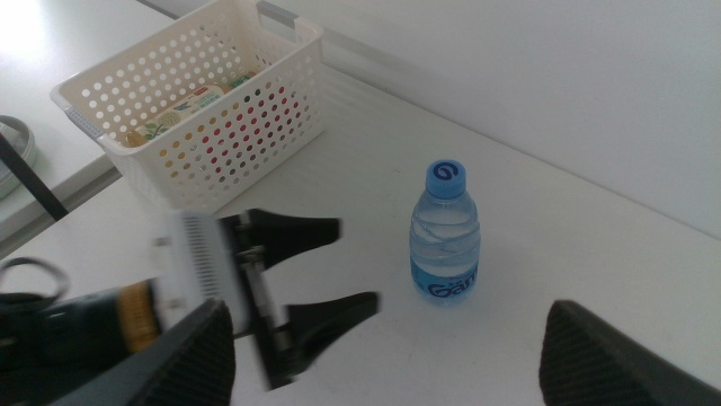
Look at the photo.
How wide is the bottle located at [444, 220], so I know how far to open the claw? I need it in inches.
2.4
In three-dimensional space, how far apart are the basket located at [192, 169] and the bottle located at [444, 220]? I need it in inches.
11.2
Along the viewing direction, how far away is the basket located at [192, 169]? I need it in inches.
21.6
